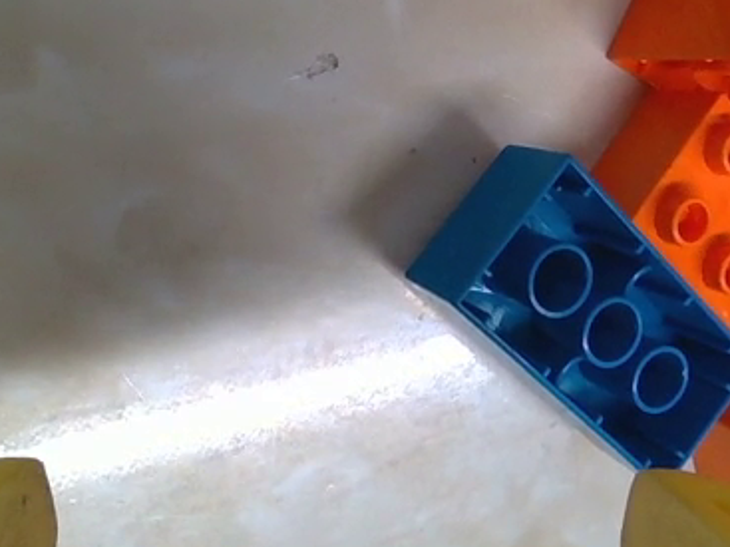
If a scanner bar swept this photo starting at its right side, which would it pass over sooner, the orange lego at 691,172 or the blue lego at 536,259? the orange lego
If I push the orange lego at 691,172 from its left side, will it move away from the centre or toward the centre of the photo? away from the centre
